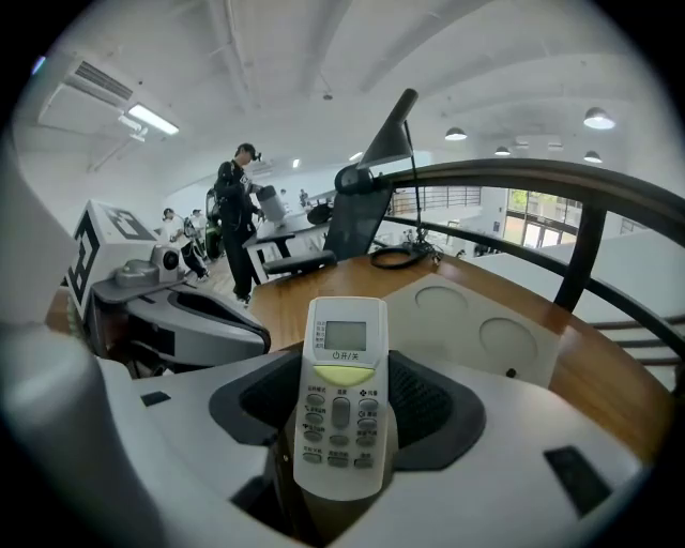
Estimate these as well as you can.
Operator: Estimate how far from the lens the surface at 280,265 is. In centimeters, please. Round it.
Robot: It's 43 cm away.
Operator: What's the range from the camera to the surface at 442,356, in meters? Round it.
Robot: Its depth is about 0.14 m.
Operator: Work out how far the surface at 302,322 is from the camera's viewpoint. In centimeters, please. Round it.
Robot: Its depth is about 29 cm.
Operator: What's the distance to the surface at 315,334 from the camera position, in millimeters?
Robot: About 93 mm from the camera.
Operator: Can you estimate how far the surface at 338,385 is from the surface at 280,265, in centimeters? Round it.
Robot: Around 41 cm.
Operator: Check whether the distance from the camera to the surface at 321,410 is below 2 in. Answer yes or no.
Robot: No.
